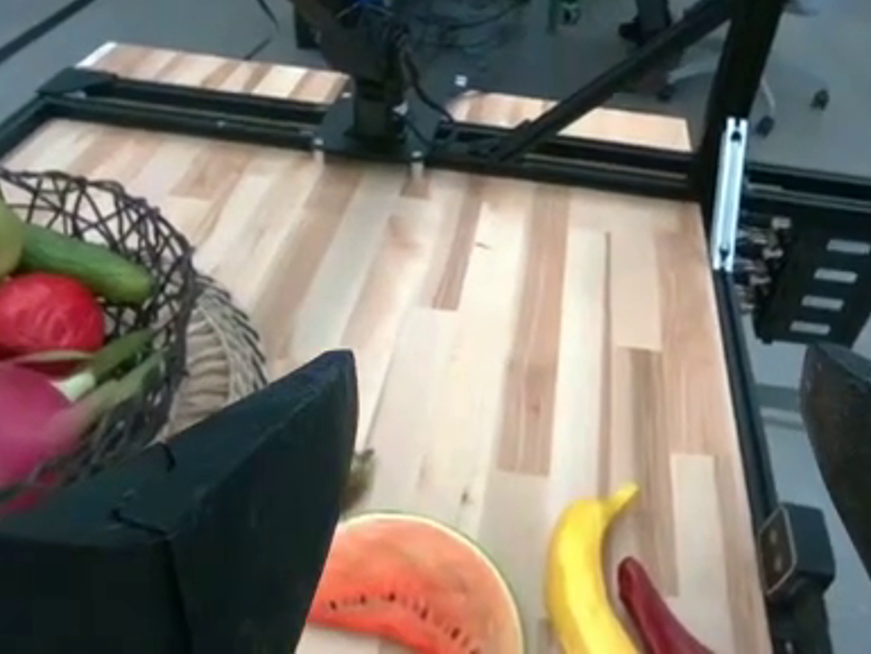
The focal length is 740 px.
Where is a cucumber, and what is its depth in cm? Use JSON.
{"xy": [55, 254], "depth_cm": 51.3}
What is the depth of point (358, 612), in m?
0.42
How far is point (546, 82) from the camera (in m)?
2.64
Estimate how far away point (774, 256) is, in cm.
84.2
